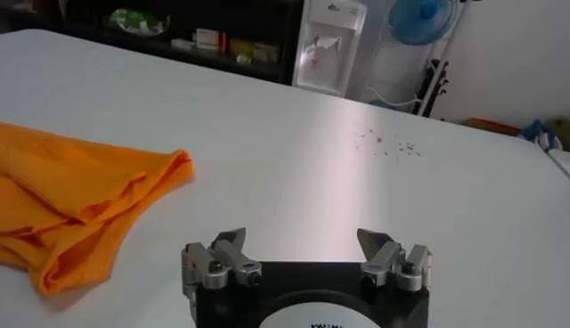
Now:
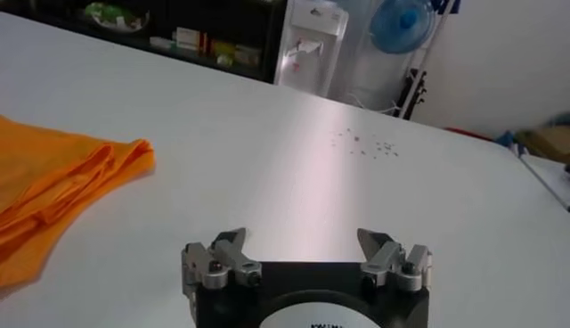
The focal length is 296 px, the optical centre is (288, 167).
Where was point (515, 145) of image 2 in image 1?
[545, 135]
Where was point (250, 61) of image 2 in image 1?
[268, 59]
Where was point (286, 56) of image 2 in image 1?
[304, 53]
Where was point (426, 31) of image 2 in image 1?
[447, 21]
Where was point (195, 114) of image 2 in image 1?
[225, 122]
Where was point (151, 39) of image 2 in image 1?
[173, 41]
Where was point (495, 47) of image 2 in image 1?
[523, 33]
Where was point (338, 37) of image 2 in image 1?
[357, 31]
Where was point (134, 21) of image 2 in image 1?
[156, 25]
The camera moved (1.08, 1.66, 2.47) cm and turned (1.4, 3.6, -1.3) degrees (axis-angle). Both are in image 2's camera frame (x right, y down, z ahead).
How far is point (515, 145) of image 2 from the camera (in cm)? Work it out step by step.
In image 1: (545, 135)
Lens distortion: small
With the camera's turn undone = (545, 135) rotated by (-1.4, -3.6, 1.3) degrees = (514, 149)
Shift in y = 149 - 145 = 4 px, too small to triangulate
Depth ~ 165.5 cm
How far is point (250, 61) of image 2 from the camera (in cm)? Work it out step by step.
In image 1: (268, 59)
Lens distortion: small
With the camera's turn undone = (268, 59) rotated by (-1.4, -3.6, 1.3) degrees = (252, 66)
Shift in y = 66 - 61 = 5 px, too small to triangulate
Depth ~ 175.5 cm
